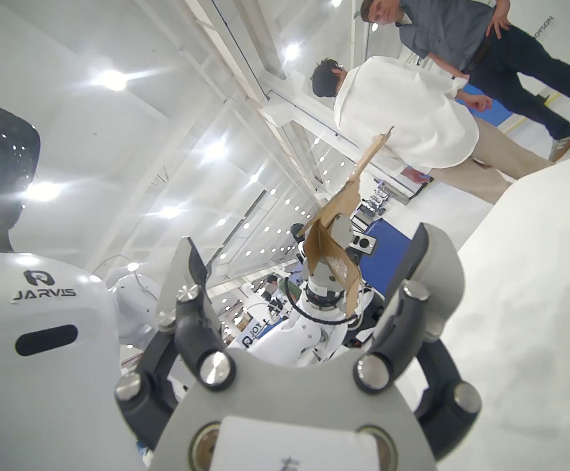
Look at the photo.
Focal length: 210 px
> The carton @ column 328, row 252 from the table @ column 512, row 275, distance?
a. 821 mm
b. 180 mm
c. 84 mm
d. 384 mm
d
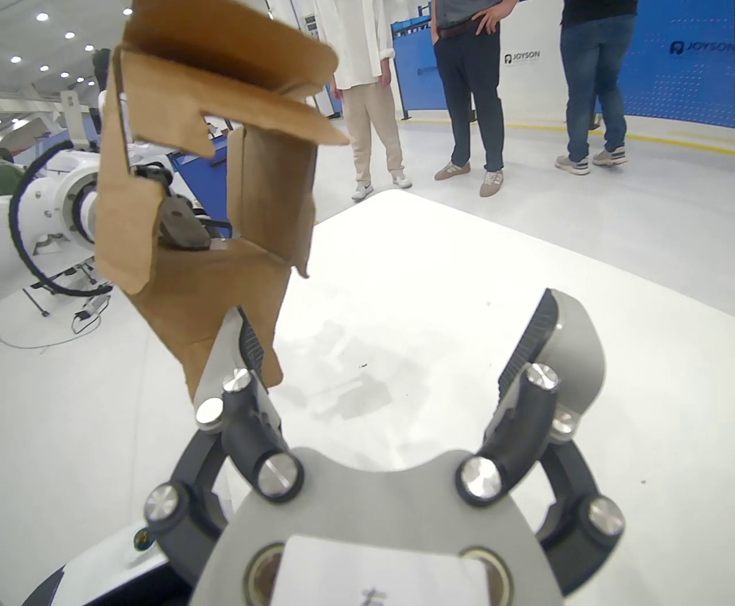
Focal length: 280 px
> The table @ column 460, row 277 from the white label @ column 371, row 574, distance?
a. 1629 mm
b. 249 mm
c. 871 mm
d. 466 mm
d
